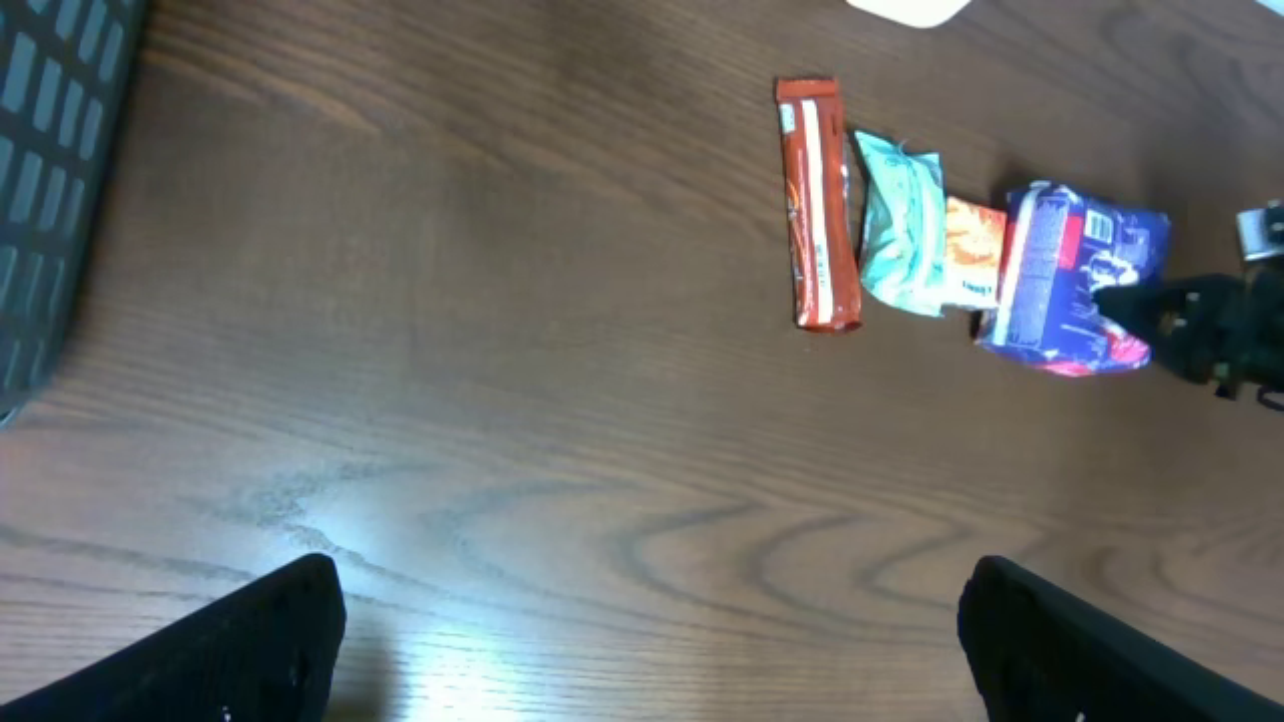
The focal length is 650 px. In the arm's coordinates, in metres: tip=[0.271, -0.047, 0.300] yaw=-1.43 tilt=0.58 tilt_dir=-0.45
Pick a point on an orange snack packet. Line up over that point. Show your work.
Orange snack packet: at (827, 281)
Where the gripper would land: (465, 425)
Offset right in the picture: about 0.236 m
Offset up in the picture: about 0.097 m
Picture right, in the arm's axes = (cos(yaw), sin(yaw)) = (cos(-1.43), sin(-1.43)) = (0.140, -0.990)
Picture up, in the arm's axes = (-sin(yaw), cos(yaw)) = (0.990, 0.140)
Move = offset right * picture right + offset up * picture up = 0.236 * (0.140, -0.990) + 0.097 * (0.990, 0.140) = (0.129, -0.220) m
New position = tip + move = (0.271, -0.047) + (0.129, -0.220) = (0.400, -0.267) m
Distance to move = sqrt(0.129^2 + (-0.220)^2) = 0.255 m
Lined up before the move (within 0.02 m)? 0.255 >= 0.02, so no
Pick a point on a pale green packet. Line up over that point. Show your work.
Pale green packet: at (903, 249)
Where the gripper would land: (465, 425)
Offset right in the picture: about 0.290 m
Offset up in the picture: about 0.121 m
Picture right, in the arm's axes = (cos(yaw), sin(yaw)) = (cos(-1.43), sin(-1.43)) = (0.140, -0.990)
Picture up, in the arm's axes = (-sin(yaw), cos(yaw)) = (0.990, 0.140)
Move = offset right * picture right + offset up * picture up = 0.290 * (0.140, -0.990) + 0.121 * (0.990, 0.140) = (0.160, -0.270) m
New position = tip + move = (0.271, -0.047) + (0.160, -0.270) = (0.431, -0.317) m
Distance to move = sqrt(0.160^2 + (-0.270)^2) = 0.314 m
Lined up before the move (within 0.02 m)? 0.314 >= 0.02, so no
